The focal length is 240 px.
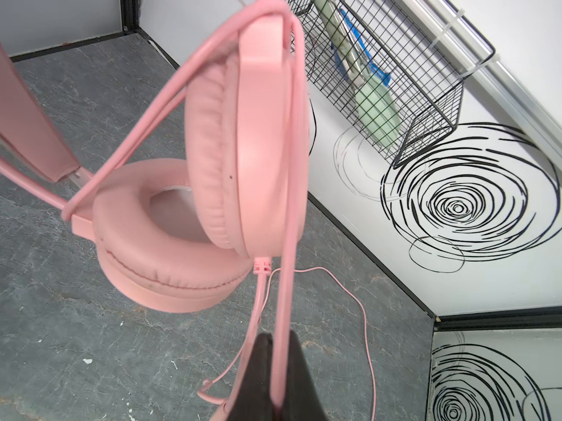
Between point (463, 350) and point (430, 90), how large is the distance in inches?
25.21

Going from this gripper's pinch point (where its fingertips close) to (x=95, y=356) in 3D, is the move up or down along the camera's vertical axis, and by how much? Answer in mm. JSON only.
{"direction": "down", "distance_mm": 147}

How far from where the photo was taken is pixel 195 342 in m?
0.395

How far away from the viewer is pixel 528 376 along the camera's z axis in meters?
0.513

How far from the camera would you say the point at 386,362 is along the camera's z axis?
1.839 feet

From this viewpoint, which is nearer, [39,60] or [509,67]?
[509,67]

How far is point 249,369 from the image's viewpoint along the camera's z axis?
0.241 feet

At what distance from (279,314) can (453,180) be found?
552mm

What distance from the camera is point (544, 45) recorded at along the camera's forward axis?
0.327 m

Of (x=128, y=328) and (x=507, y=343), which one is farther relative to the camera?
(x=507, y=343)

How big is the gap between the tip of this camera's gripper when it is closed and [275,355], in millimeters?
25

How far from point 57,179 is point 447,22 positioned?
47.6 cm

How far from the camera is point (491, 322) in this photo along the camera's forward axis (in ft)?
2.017

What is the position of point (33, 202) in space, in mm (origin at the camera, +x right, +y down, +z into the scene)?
(-396, -12, 364)

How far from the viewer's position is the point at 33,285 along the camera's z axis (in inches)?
12.91

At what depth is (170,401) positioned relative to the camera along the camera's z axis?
351 mm

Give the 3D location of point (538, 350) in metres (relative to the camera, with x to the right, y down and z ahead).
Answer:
(0.562, 0.285, 0.530)

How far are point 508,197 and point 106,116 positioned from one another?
0.811 meters

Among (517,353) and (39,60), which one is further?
(517,353)

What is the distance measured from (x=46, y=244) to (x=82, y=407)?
0.225 m

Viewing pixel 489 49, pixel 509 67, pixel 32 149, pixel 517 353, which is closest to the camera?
pixel 32 149

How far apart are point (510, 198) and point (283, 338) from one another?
1.919ft

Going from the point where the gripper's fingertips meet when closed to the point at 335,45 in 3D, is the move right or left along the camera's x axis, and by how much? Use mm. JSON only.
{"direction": "right", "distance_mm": 71}

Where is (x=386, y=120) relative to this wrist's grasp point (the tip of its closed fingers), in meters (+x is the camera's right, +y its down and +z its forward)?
(0.142, -0.161, 0.217)

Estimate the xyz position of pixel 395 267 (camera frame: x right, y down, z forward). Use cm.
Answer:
(33.6, 15.7, 70.3)

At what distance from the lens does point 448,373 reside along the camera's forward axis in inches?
24.94

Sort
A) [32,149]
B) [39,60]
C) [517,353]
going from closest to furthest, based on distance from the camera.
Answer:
[32,149]
[39,60]
[517,353]
